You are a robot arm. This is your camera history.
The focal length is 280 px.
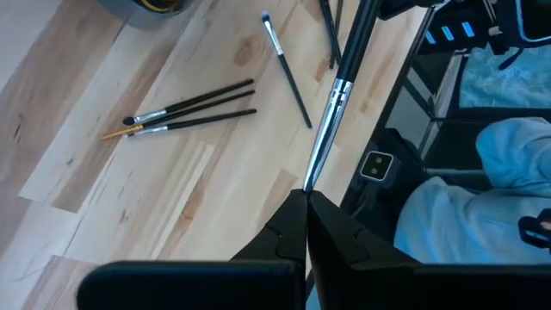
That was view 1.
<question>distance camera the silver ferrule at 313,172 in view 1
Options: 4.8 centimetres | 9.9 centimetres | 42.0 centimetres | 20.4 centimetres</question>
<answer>9.9 centimetres</answer>
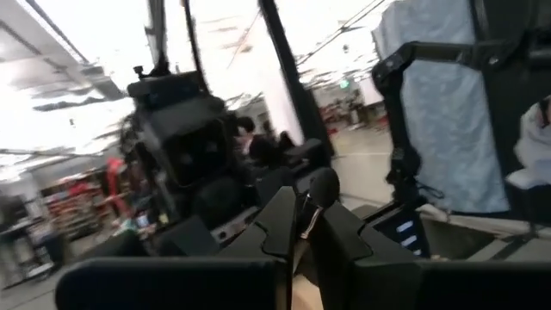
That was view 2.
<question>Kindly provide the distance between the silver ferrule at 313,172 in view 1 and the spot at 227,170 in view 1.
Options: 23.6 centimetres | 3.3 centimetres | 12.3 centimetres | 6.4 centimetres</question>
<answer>23.6 centimetres</answer>
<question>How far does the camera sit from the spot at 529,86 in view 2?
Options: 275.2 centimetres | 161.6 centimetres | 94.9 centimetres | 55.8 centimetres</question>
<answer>161.6 centimetres</answer>
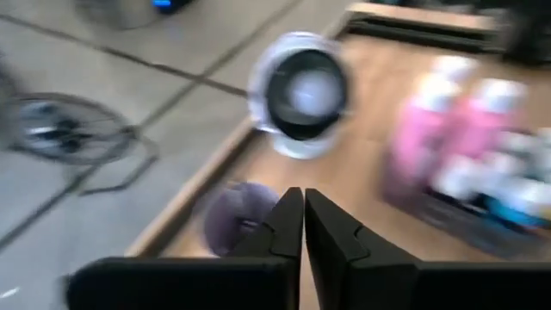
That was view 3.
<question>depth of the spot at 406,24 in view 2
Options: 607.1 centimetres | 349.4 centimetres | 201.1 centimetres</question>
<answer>201.1 centimetres</answer>
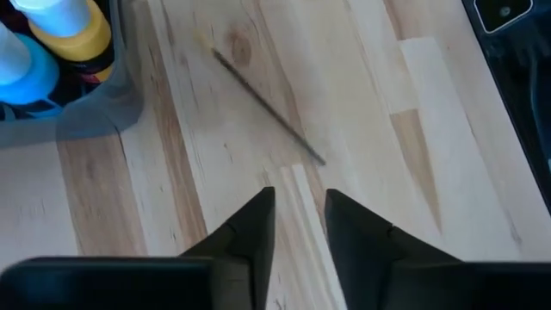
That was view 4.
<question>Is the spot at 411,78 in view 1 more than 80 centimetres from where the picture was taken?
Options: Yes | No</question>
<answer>Yes</answer>
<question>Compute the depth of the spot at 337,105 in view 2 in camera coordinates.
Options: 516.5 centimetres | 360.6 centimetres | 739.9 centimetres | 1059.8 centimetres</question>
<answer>516.5 centimetres</answer>
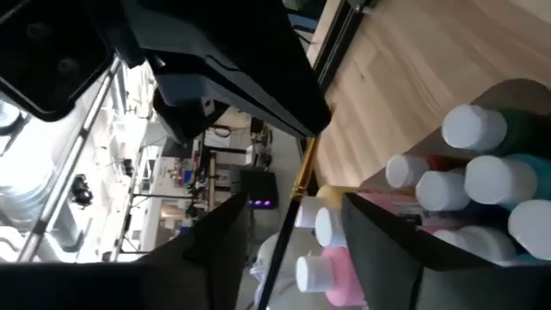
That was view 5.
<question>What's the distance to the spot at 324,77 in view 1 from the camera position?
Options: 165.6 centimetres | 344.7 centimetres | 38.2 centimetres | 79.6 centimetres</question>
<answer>38.2 centimetres</answer>
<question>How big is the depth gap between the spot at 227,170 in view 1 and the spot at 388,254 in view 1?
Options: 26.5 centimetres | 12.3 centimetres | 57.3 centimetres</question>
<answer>26.5 centimetres</answer>
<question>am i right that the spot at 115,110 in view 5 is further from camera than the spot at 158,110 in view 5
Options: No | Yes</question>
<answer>Yes</answer>
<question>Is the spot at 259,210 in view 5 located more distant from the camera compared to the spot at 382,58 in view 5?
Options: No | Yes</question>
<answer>Yes</answer>
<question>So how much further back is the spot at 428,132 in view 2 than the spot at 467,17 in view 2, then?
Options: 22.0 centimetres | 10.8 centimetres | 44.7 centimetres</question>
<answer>44.7 centimetres</answer>
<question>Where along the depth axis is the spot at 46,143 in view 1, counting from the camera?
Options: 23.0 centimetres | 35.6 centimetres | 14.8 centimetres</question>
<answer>23.0 centimetres</answer>
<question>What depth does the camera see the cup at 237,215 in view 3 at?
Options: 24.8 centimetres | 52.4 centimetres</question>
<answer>24.8 centimetres</answer>
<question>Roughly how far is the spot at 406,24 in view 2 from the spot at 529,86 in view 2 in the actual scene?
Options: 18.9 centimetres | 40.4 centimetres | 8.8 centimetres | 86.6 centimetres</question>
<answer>86.6 centimetres</answer>
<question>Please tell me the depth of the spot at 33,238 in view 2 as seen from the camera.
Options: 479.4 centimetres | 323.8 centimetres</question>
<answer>479.4 centimetres</answer>
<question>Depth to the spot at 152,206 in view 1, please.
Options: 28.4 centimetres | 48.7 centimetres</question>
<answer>28.4 centimetres</answer>
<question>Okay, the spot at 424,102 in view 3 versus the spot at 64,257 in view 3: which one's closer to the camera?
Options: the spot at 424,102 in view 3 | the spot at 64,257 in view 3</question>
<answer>the spot at 424,102 in view 3</answer>
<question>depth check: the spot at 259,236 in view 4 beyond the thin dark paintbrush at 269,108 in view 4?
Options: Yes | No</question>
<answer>No</answer>
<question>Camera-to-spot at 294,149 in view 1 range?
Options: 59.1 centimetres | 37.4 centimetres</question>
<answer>37.4 centimetres</answer>
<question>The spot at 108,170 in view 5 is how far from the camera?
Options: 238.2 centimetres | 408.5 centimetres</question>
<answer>408.5 centimetres</answer>
